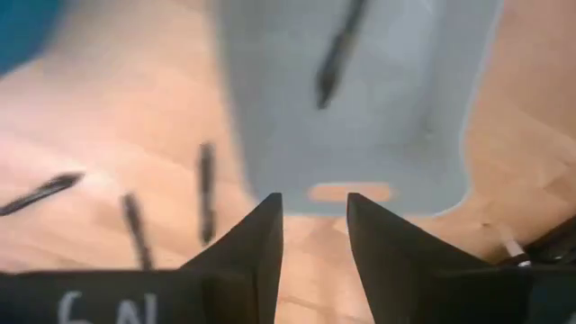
**Question:** Moving the pale grey plastic bin at pixel (396, 108) the least distance sideways to touch a side border, which border, right or left, would it touch?
**Answer:** right

**Question:** If something struck the pale grey plastic bin at pixel (396, 108) on its left as seen in the photo, would the pale grey plastic bin at pixel (396, 108) move toward the middle or the edge of the frame?
**Answer:** the edge

